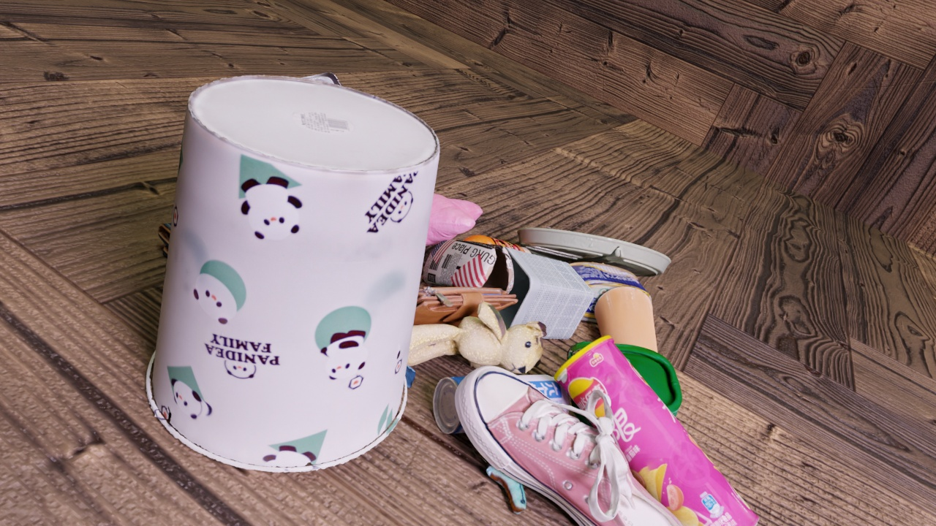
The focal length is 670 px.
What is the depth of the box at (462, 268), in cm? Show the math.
Endpoints: (423, 264), (513, 270)
True size: about 11.1 cm
Size in the image = sqrt((513 - 423)^2 + (270 - 264)^2) = 90 px
Depth = focal length * true size / size in the image = 670 * 11.1 / 90 = 82.6 cm
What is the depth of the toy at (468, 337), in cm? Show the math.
Endpoints: (411, 334), (542, 344)
True size: about 13.8 cm
Size in the image = sqrt((542 - 411)^2 + (344 - 334)^2) = 131 px
Depth = focal length * true size / size in the image = 670 * 13.8 / 131 = 70.6 cm
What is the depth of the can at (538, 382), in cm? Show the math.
Endpoints: (432, 413), (554, 380)
True size: about 12.6 cm
Size in the image = sqrt((554 - 432)^2 + (413 - 380)^2) = 126 px
Depth = focal length * true size / size in the image = 670 * 12.6 / 126 = 67.0 cm
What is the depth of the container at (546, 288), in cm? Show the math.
Endpoints: (510, 292), (593, 292)
True size: about 10.5 cm
Size in the image = 593 - 510 = 83 px
Depth = focal length * true size / size in the image = 670 * 10.5 / 83 = 84.8 cm
